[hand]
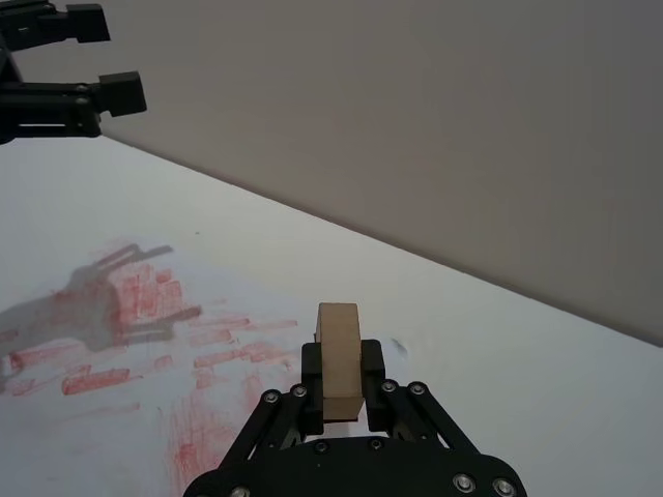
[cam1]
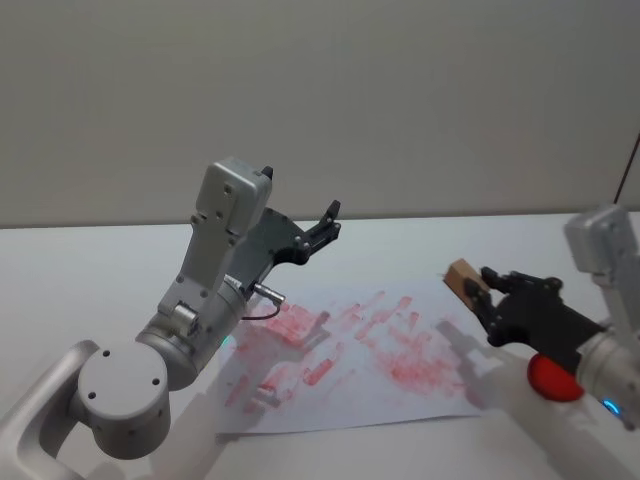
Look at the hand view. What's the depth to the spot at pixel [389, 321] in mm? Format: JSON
{"value_mm": 354}

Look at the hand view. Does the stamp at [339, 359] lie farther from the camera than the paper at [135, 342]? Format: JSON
{"value": false}

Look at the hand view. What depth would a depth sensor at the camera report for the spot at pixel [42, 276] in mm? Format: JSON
{"value_mm": 356}

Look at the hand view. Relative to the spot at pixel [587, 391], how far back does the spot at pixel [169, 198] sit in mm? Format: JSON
{"value_mm": 150}

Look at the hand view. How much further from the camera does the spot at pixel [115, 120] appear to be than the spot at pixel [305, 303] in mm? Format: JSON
{"value_mm": 189}

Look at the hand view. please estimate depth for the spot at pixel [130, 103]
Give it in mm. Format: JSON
{"value_mm": 206}

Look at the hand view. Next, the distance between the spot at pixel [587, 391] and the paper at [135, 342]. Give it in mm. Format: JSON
{"value_mm": 351}

